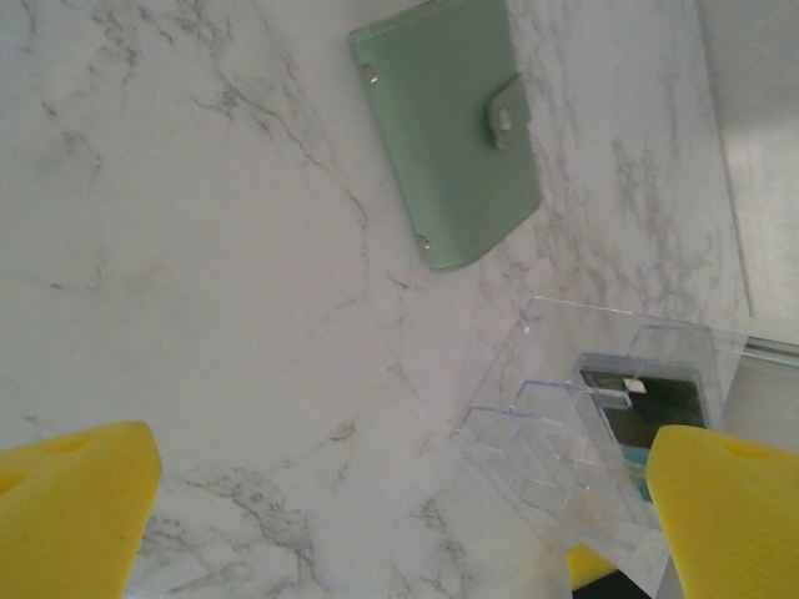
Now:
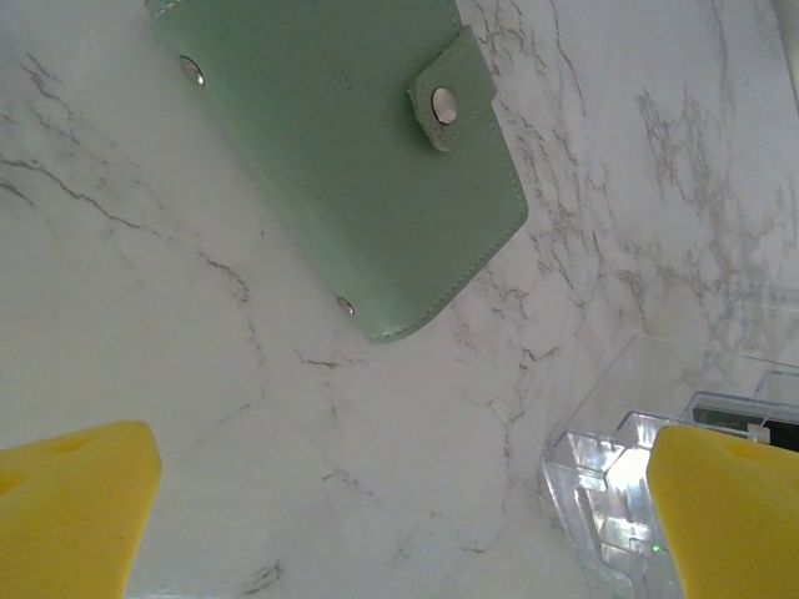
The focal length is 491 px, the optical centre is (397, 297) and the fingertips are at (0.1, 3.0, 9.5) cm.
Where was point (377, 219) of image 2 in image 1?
[456, 185]
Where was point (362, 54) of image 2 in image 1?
[464, 79]
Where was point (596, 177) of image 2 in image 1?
[580, 194]
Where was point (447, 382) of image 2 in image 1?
[470, 320]
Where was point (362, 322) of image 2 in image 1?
[430, 256]
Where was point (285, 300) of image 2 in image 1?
[386, 232]
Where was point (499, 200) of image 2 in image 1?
[527, 189]
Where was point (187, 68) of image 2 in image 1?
[367, 72]
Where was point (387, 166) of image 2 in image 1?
[467, 152]
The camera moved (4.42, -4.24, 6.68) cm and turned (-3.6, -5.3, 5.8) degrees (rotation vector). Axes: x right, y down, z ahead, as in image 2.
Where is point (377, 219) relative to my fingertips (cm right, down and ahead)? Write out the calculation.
In image 1: (456, 185)
Lens distortion: small
With the camera's turn undone = (456, 185) rotated by (3.6, 5.3, -5.8) degrees = (490, 142)
Parallax in x = 490 - 377 = 113 px
Pixels from centre = 490 - 397 = 93 px
Depth = (focal length * move right - pixels from centre * move ahead) / parallax = (491 * 4.42 - 93 * 6.68) / 113 = (2170.22 - 621.24) / 113 = 1548.98 / 113 = 13.7 cm
Right of the camera = (x - centre x) * depth / focal length = (377 - 397) * 13.7 / 491 = -0.6 cm
Down from the camera = (y - centre y) * depth / focal length = (219 - 297) * 13.7 / 491 = -2.2 cm
Offset = (right, down, depth) - fingertips = (-0.6, -2.2, 13.7) - (0.1, 3.0, 9.5) = (-0.7, -5.2, 4.2) cm
If I closed now, would that point be between the fingertips? no
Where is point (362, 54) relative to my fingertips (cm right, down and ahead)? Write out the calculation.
In image 1: (464, 79)
Lens distortion: small
With the camera's turn undone = (464, 79) rotated by (3.6, 5.3, -5.8) degrees = (489, 29)
Parallax in x = 489 - 362 = 127 px
Pixels from centre = 489 - 397 = 92 px
Depth = (focal length * move right - pixels from centre * move ahead) / parallax = (491 * 4.42 - 92 * 6.68) / 127 = (2170.22 - 614.56) / 127 = 1555.66 / 127 = 12.2 cm
Right of the camera = (x - centre x) * depth / focal length = (362 - 397) * 12.2 / 491 = -0.9 cm
Down from the camera = (y - centre y) * depth / focal length = (54 - 297) * 12.2 / 491 = -6.0 cm
Offset = (right, down, depth) - fingertips = (-0.9, -6.0, 12.2) - (0.1, 3.0, 9.5) = (-1.0, -9.0, 2.7) cm
If I closed now, would that point be between the fingertips? no
